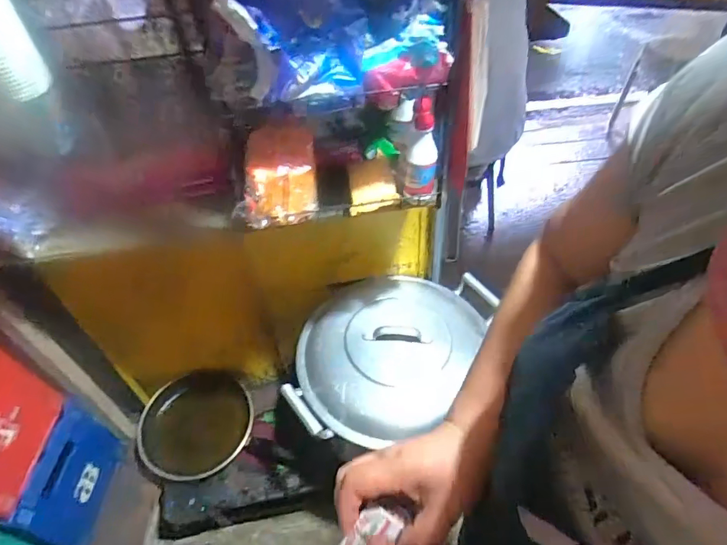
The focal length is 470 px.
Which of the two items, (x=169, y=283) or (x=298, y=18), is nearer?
(x=298, y=18)

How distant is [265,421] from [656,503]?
1137mm

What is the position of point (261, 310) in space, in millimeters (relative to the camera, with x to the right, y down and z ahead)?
(-250, 92, 1162)

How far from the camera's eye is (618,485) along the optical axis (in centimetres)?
23.3

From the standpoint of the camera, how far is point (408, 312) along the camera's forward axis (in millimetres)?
1028

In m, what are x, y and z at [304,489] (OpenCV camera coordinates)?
(-0.139, 0.513, 1.123)

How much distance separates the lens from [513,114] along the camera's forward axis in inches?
65.62

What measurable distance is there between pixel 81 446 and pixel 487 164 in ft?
4.925

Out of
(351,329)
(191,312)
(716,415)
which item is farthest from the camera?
(191,312)

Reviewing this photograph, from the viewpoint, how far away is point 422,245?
42.70 inches

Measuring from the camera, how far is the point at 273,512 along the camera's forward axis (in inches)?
48.38

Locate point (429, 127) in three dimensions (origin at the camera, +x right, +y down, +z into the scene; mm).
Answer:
(90, -197, 644)

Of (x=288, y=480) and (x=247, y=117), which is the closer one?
(x=247, y=117)

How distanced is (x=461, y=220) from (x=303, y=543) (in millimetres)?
1448

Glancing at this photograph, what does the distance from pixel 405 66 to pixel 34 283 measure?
831mm

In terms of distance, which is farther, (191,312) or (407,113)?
(191,312)

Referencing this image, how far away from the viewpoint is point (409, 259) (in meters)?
1.093

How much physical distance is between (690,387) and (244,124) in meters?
0.613

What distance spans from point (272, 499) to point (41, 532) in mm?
482

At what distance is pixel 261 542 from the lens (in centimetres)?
120.1

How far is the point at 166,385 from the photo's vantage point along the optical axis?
123.9cm

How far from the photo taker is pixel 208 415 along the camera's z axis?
121.0 centimetres

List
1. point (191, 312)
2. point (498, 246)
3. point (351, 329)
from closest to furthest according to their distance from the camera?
point (351, 329), point (191, 312), point (498, 246)
